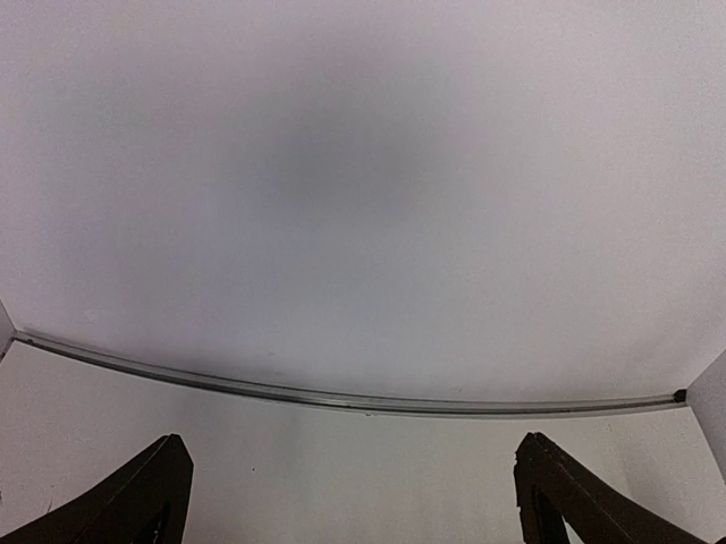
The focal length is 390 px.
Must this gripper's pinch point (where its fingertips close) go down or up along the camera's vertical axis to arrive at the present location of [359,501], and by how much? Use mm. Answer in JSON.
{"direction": "down", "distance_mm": 184}

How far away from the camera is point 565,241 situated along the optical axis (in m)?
0.320

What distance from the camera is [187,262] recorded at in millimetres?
329

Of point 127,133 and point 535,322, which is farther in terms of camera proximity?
point 535,322

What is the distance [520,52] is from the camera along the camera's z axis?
0.221m

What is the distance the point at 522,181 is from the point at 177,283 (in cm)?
32.2

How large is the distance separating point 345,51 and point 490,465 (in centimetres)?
44.0

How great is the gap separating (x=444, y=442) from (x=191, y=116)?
417 millimetres

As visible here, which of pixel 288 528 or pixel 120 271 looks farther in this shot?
pixel 120 271

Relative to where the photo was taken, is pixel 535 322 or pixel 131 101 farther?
pixel 535 322

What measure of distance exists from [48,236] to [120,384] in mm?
187

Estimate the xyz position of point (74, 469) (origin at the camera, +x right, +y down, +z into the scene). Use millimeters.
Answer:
(-283, 208, 284)

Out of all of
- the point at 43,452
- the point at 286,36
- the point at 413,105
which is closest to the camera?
the point at 286,36

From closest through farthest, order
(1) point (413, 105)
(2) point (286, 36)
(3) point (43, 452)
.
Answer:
(2) point (286, 36), (1) point (413, 105), (3) point (43, 452)

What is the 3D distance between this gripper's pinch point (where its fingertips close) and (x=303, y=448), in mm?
319

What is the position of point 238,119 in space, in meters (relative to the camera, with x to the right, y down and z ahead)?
(-0.080, -0.104, 0.252)

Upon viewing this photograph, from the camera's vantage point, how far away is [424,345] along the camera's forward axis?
0.402 metres

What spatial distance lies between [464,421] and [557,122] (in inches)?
13.88

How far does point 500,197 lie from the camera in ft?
0.961

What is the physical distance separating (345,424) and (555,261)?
11.08 inches

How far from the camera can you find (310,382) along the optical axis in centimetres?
44.0

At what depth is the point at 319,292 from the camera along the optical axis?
0.353m

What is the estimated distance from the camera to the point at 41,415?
313 millimetres

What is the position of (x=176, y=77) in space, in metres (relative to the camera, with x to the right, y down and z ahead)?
(-0.123, -0.132, 0.229)

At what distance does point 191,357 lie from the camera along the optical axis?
0.414m

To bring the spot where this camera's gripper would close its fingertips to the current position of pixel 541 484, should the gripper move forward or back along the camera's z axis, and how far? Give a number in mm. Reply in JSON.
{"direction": "back", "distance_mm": 17}

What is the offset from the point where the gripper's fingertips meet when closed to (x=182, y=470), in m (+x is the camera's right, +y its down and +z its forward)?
(-0.047, 0.004, -0.004)
